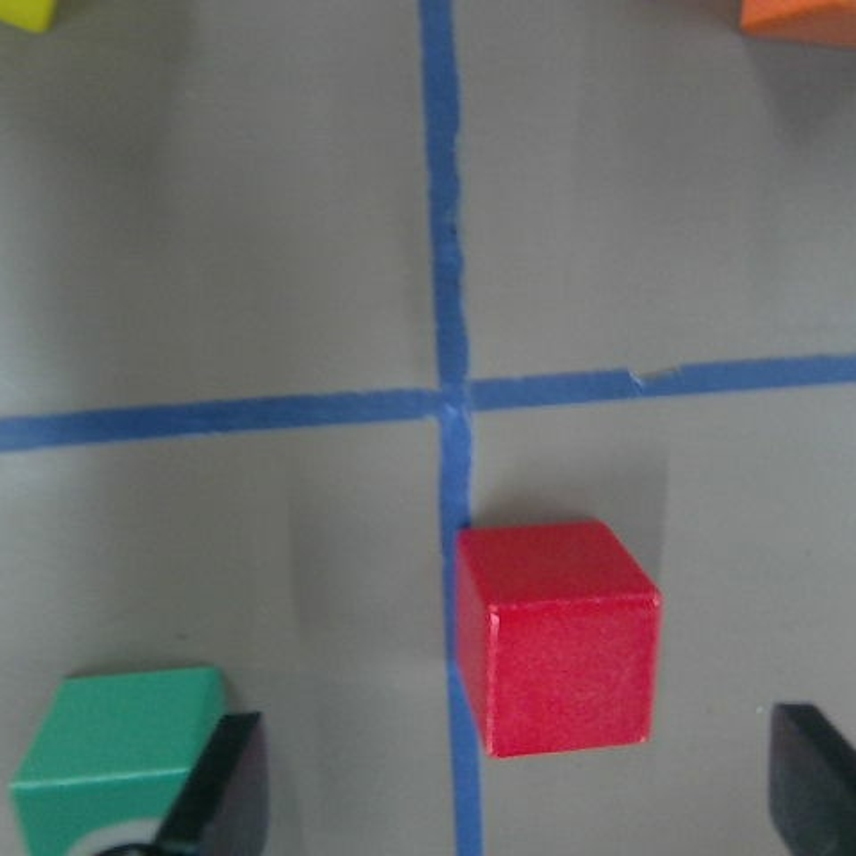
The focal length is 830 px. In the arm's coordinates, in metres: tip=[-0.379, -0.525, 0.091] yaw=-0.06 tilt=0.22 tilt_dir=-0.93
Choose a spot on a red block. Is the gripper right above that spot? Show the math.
Red block: at (559, 610)
Where the gripper would land: (441, 524)
Error right in the image ≈ 0.025 m
Error up in the image ≈ -0.007 m
Image right, in the arm's axes = (cos(yaw), sin(yaw)) = (cos(-0.06), sin(-0.06)) = (0.998, -0.060)
Image up, in the arm's axes = (-sin(yaw), cos(yaw)) = (0.060, 0.998)
Move = error right × image right + error up × image up = 0.025 × (0.998, -0.060) + (-0.007) × (0.060, 0.998) = (0.025, -0.008) m
Target = tip + move = (-0.379, -0.525) + (0.025, -0.008) = (-0.354, -0.533) m
Length of the move = √(0.025² + (-0.008)²) = 0.026 m
Lined up (within 0.02 m)? 0.026 ≥ 0.02, so no
